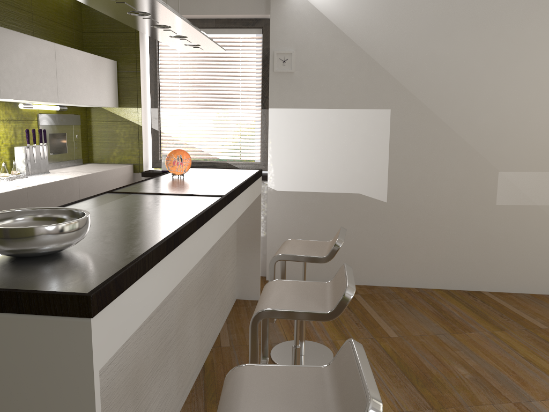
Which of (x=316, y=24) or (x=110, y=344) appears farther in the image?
(x=316, y=24)

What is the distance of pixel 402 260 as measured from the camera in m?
4.46

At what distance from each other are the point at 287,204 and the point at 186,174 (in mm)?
1261

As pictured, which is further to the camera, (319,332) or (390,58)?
(390,58)

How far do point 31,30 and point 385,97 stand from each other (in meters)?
2.97

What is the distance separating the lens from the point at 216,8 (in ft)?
14.3

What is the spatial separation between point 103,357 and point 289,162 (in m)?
3.42

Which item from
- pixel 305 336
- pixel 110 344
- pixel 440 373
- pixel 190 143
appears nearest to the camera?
pixel 110 344

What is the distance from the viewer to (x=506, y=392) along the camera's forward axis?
2.75 m

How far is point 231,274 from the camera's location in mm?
3876

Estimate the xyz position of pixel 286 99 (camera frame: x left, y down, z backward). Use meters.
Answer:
(-0.11, -0.97, -4.32)

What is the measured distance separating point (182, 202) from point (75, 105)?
2.37 metres

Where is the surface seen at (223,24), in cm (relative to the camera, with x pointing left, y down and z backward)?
(49, -173, -452)

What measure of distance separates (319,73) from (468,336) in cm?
249

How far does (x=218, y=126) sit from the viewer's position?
4.73 m

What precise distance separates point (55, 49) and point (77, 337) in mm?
3047

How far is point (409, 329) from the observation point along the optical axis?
358 centimetres

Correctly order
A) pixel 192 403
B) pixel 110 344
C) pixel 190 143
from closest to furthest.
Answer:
pixel 110 344, pixel 192 403, pixel 190 143

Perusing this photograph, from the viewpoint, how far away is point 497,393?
9.01 ft

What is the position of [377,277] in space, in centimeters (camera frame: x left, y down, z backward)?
(-98, 68, -452)

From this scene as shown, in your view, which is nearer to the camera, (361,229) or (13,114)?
(13,114)

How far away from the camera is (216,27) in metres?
4.54

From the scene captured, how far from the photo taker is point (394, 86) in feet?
13.8
